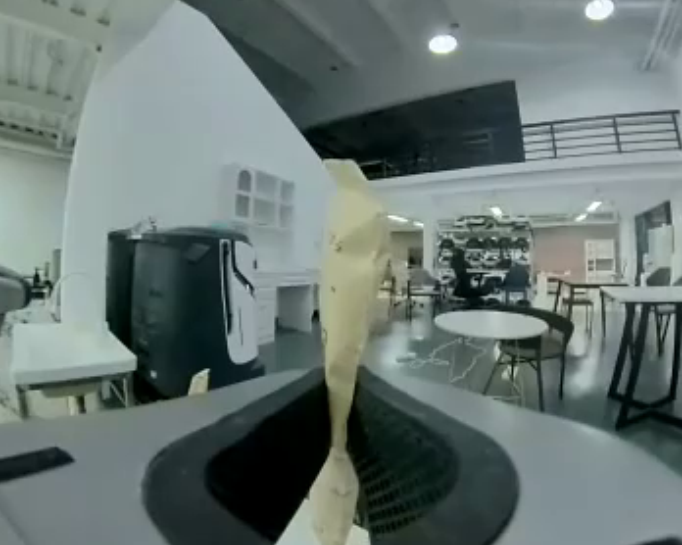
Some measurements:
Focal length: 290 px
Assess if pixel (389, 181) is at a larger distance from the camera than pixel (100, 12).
yes
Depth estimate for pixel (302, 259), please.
4.15 metres
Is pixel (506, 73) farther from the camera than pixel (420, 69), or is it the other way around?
pixel (420, 69)
